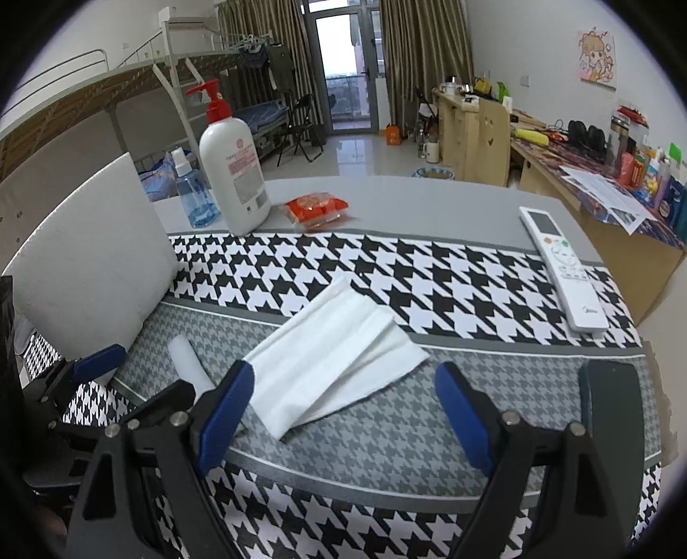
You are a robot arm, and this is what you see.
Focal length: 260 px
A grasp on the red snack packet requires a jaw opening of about 0.06m.
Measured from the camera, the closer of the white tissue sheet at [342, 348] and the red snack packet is the white tissue sheet.
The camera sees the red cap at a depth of 0.21m.
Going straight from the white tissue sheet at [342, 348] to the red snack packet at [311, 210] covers 0.17m.
